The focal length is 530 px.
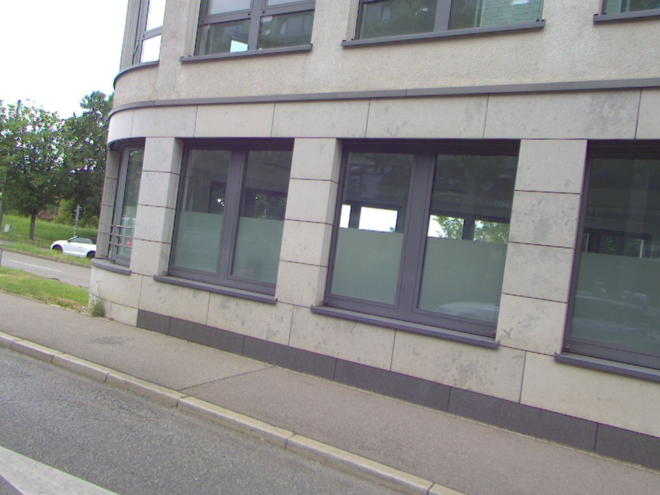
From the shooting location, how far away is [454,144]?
19.1 ft

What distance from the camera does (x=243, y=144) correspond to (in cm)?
723

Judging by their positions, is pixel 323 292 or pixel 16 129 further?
pixel 16 129

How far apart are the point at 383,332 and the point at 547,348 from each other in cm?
167

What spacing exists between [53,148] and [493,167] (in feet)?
142

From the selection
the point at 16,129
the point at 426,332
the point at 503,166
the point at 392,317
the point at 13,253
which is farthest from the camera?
the point at 16,129

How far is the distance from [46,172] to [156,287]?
41.5 meters

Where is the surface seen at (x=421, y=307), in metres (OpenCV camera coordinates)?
(1.02, 0.65, 5.96)

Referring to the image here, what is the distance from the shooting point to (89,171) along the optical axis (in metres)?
41.9

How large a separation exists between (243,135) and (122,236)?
3102 millimetres

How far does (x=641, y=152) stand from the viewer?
5.04 m

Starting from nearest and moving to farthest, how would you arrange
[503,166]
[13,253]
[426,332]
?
[426,332], [503,166], [13,253]

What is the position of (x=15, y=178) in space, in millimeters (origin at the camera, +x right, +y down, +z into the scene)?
(-24358, -5170, 39930)

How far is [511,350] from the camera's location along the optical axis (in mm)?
5260

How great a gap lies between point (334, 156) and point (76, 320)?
4601 millimetres

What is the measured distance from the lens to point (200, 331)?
7.15 meters

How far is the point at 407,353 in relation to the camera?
18.8ft

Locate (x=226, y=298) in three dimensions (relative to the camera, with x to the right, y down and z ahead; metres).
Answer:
(-1.37, 0.65, 6.94)

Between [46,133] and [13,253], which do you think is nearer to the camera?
[13,253]

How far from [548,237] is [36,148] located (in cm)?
4382

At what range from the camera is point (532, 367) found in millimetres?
5151

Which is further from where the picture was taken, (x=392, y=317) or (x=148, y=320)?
(x=148, y=320)

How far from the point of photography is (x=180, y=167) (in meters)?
7.77
